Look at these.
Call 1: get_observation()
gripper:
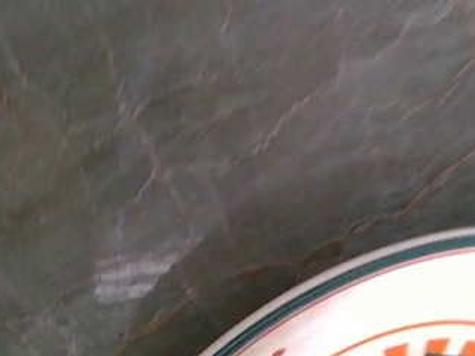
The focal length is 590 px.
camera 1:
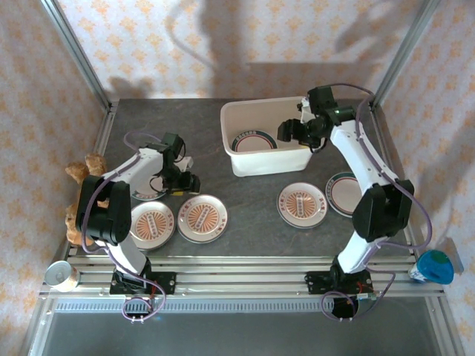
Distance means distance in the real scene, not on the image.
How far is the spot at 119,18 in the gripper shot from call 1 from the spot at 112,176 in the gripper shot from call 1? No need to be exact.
roughly 31 mm
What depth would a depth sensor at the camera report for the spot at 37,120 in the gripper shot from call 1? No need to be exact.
About 112 mm from the camera.
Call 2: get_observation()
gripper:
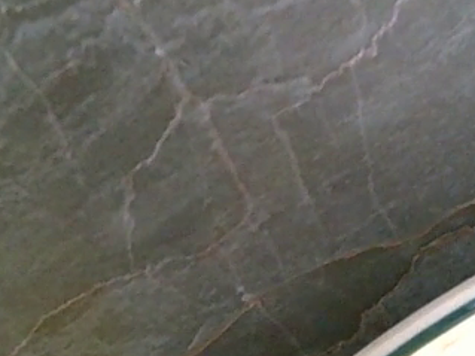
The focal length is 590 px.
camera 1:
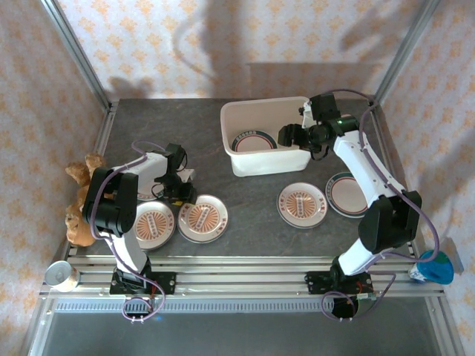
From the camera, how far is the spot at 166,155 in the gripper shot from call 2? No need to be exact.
Somewhere near 70 mm.
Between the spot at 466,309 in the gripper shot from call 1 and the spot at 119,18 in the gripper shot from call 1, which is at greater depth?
The spot at 466,309 in the gripper shot from call 1 is the more distant one.
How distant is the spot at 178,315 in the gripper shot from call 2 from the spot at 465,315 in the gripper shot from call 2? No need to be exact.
Looks like 38 mm.
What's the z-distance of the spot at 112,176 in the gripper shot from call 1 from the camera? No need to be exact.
Somewhere near 119 mm.
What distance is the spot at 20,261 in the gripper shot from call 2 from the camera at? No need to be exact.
It's 72 mm away.
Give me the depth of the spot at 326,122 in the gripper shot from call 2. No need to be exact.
Looks like 73 mm.
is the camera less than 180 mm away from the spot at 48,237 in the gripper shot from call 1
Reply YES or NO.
YES
